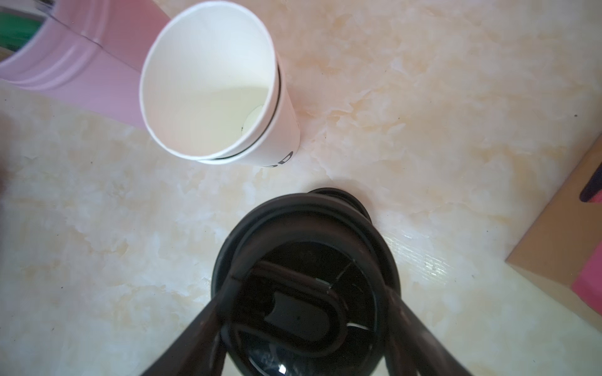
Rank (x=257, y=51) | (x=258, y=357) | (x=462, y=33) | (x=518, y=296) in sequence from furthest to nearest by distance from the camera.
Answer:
(x=462, y=33)
(x=518, y=296)
(x=257, y=51)
(x=258, y=357)

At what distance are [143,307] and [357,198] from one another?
0.952 feet

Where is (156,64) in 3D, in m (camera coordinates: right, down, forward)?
(-0.093, -0.067, 0.132)

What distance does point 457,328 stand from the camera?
0.640ft

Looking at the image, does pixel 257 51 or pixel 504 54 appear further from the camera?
pixel 504 54

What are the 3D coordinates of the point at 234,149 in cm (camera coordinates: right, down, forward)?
(-3.8, -1.5, 11.5)

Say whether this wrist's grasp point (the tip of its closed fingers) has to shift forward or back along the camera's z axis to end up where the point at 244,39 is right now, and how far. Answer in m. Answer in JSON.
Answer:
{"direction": "forward", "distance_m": 0.037}

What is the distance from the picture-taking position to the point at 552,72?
19.7cm

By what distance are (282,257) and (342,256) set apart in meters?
0.025

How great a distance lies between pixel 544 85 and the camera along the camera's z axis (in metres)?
0.197

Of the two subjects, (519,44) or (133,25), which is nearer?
(133,25)

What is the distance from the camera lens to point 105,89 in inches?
5.80

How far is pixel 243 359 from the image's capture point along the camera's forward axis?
3.29 inches

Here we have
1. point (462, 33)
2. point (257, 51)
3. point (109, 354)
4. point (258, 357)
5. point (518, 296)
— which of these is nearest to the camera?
point (258, 357)

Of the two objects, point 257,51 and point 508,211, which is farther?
point 508,211

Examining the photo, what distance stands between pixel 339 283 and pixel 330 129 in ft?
0.571

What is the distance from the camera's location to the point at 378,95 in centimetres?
22.7

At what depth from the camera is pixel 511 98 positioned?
202 mm

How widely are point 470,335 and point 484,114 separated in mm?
194

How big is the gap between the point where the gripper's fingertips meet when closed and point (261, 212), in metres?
0.041

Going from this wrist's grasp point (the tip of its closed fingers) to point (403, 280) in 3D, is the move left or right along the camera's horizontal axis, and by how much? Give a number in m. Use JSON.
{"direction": "right", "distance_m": 0.098}

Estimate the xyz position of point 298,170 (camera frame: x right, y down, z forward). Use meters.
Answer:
(-0.006, -0.009, 0.237)

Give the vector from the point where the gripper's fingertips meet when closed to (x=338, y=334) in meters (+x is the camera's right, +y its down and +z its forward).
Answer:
(0.015, 0.008, -0.010)

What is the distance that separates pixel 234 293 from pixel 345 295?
0.143 ft

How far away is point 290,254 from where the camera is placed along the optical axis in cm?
8.6

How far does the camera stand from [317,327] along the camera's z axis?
84mm

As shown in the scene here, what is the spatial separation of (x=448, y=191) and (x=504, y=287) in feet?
0.300
